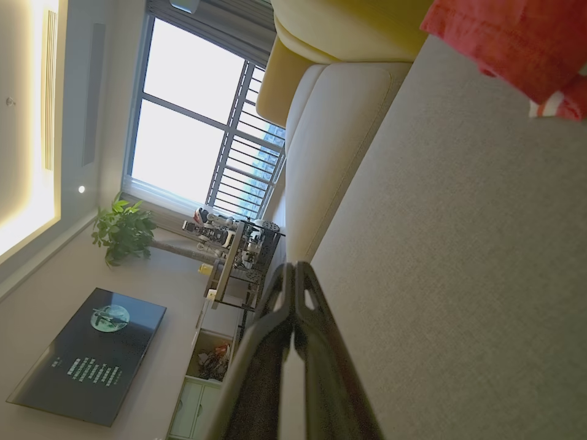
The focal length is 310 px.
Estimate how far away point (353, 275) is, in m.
0.309
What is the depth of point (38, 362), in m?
2.331
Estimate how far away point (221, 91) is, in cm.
366.5
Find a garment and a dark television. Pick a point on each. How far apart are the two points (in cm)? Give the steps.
Garment: pixel (535, 50), depth: about 15.0 cm
Dark television: pixel (86, 356), depth: about 250.0 cm
Gap in the image plane: about 218.3 cm
Depth gap = 250.0 - 15.0 = 235.0 cm
Distance = sqrt(gap in the image plane^2 + depth gap^2) = sqrt(218.3^2 + 235.0^2) = 320.7 cm
